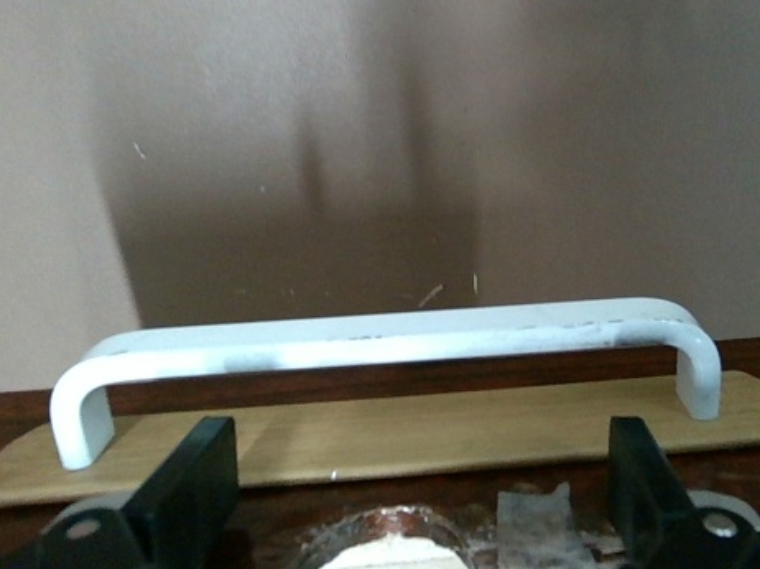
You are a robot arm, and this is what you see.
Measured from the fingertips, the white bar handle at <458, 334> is 0.030 metres away.
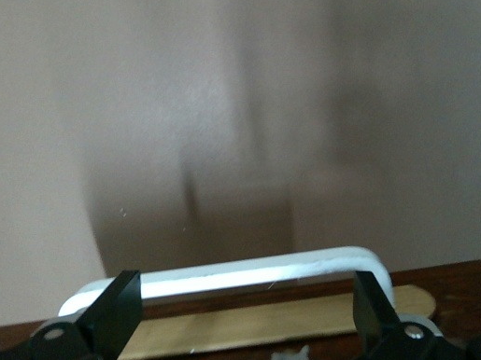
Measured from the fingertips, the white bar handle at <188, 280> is 0.032 metres away.
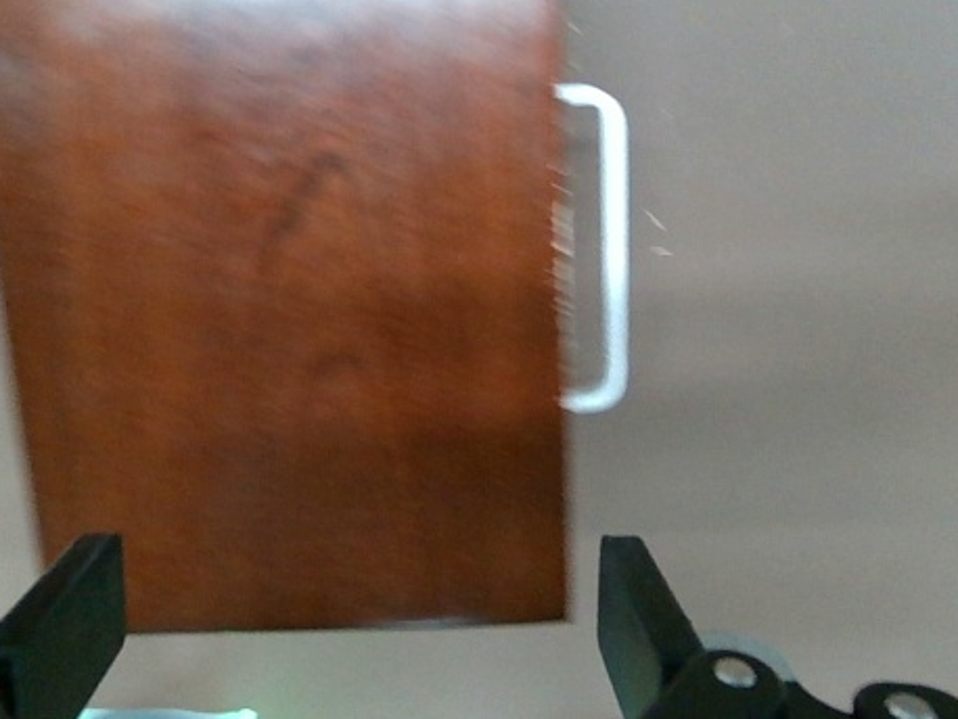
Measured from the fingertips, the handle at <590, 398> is 0.445 metres away.
